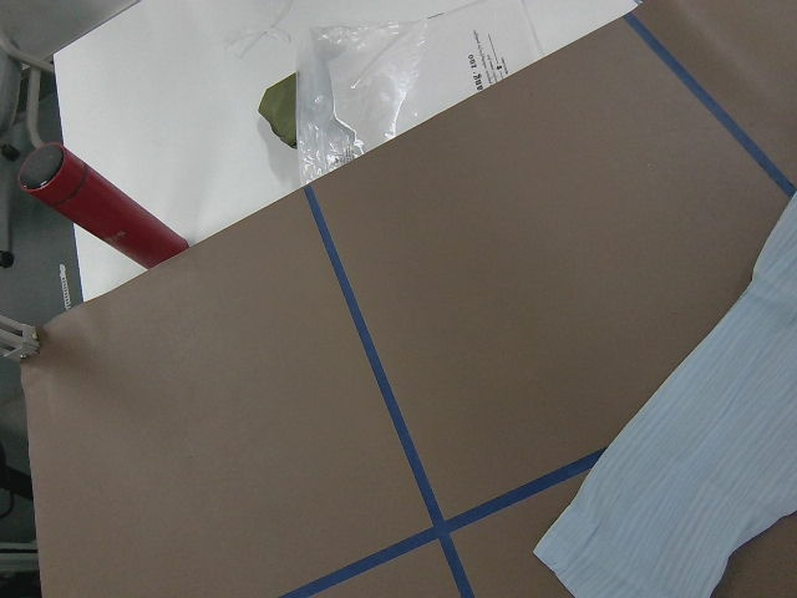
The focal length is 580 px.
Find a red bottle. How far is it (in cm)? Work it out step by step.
Position in the image: (54, 175)
Edges: (87, 230), (117, 188)
Span in the image = sqrt((117 - 87)^2 + (230 - 188)^2) = 52 px
Actual span: about 6.0 cm
Distance = focal length * actual span / span in the image = 580 * 6.0 / 52 = 66.9 cm
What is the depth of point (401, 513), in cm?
49.9
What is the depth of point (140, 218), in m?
0.721
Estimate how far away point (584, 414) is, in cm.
48.7
